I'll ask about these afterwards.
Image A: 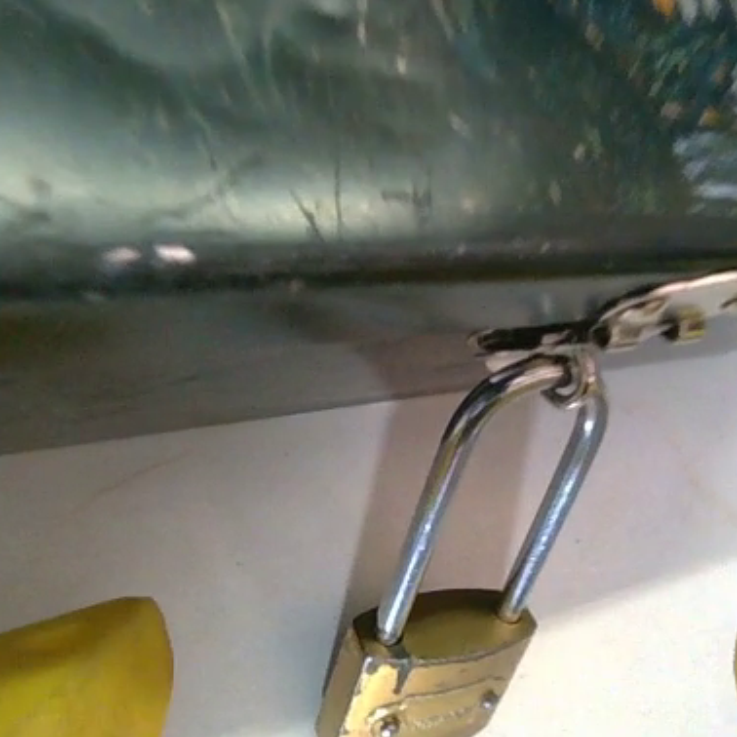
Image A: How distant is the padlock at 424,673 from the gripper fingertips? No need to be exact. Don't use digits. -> Twenty millimetres.
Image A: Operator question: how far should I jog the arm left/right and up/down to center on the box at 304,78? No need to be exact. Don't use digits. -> Ten millimetres to the left; sixty-six millimetres up.
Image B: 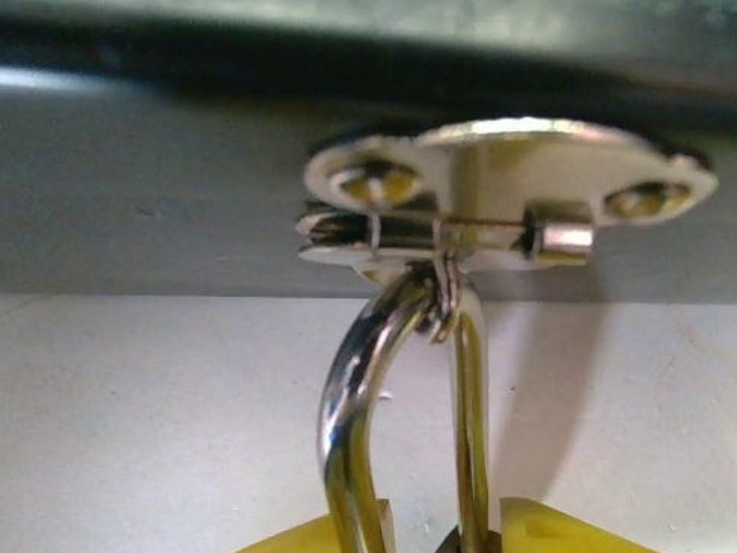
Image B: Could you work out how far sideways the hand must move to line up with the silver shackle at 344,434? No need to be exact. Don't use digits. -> Ten millimetres to the left.
